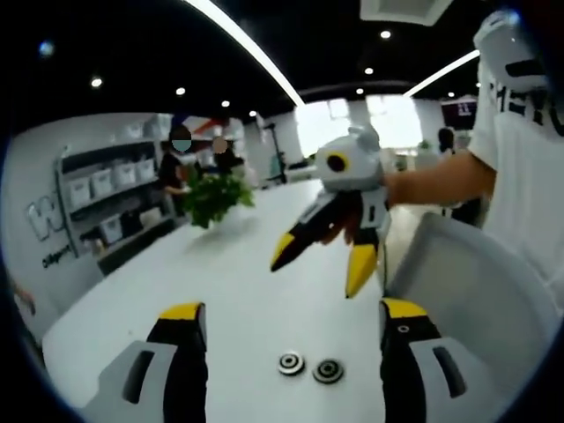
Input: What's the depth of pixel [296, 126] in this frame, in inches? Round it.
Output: 188 in
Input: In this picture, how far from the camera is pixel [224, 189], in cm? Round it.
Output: 77 cm
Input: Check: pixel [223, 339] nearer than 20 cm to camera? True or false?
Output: False
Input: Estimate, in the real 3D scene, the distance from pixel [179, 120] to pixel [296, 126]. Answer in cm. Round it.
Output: 311 cm
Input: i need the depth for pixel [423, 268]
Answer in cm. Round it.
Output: 25 cm
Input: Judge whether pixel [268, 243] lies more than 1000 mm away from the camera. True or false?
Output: False
